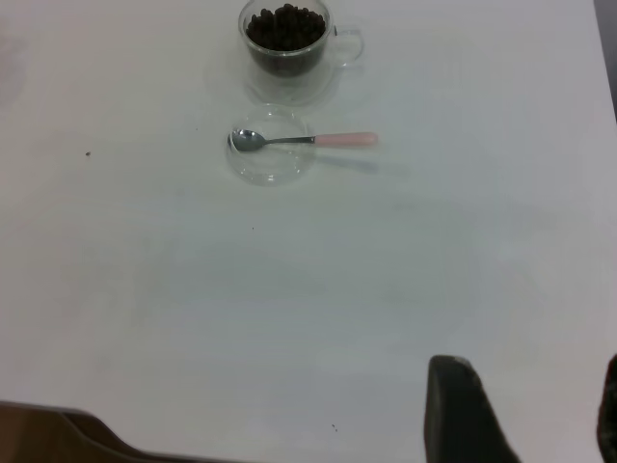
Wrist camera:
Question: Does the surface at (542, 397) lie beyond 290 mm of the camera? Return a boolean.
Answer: true

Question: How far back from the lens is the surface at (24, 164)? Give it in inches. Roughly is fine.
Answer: 23 in, roughly.

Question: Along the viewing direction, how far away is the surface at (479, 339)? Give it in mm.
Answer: I'd estimate 477 mm.

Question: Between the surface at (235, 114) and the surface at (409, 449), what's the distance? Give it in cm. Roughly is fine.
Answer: Around 36 cm, point to point.

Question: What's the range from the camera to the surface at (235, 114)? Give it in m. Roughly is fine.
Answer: It's 0.60 m away.

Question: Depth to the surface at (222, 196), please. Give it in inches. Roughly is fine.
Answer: I'd estimate 22 in.

